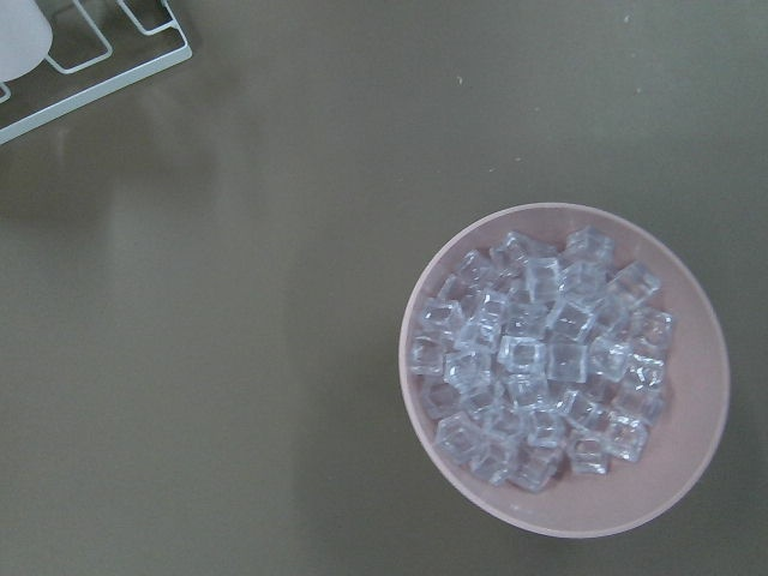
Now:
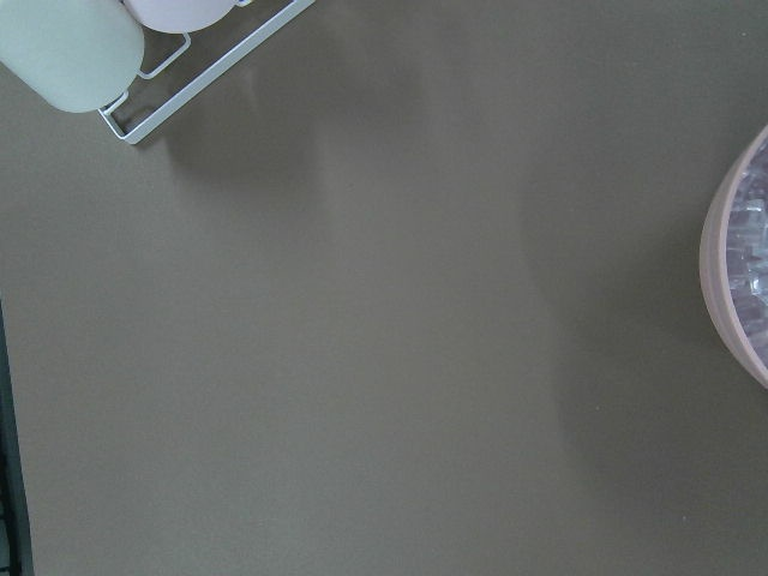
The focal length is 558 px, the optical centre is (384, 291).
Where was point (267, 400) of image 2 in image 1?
[8, 439]
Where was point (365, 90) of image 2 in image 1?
[166, 163]
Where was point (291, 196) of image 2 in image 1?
[77, 245]
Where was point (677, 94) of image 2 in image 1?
[432, 209]
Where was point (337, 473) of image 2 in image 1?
[65, 522]
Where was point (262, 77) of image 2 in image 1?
[74, 136]
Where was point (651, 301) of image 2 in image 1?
[387, 383]
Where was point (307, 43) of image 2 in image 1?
[122, 115]
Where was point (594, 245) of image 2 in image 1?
[346, 327]
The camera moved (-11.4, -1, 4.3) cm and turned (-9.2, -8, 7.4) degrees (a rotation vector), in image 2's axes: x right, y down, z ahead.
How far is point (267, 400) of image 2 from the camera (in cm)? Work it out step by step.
In image 1: (8, 439)
Lens distortion: small
Corrected for the turn = (8, 439) rotated by (9.2, 8, -7.4) degrees = (136, 376)
Disparity in x = 136 - 267 = -131 px
Pixels from centre = 136 - 384 = -248 px
Depth = (focal length * move right - pixels from centre * move ahead) / disparity = (558 * (-11.4) - (-248) * 4.3) / (-131) = (-6361.2 - (-1066.4)) / (-131) = -5294.8 / (-131) = 40.4 cm
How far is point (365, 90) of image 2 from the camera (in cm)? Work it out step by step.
In image 1: (166, 163)
Lens distortion: small
Corrected for the turn = (166, 163) rotated by (9.2, 8, -7.4) degrees = (224, 98)
Disparity in x = 224 - 365 = -141 px
Pixels from centre = 224 - 384 = -160 px
Depth = (focal length * move right - pixels from centre * move ahead) / disparity = (558 * (-11.4) - (-160) * 4.3) / (-141) = (-6361.2 - (-688)) / (-141) = -5673.2 / (-141) = 40.2 cm
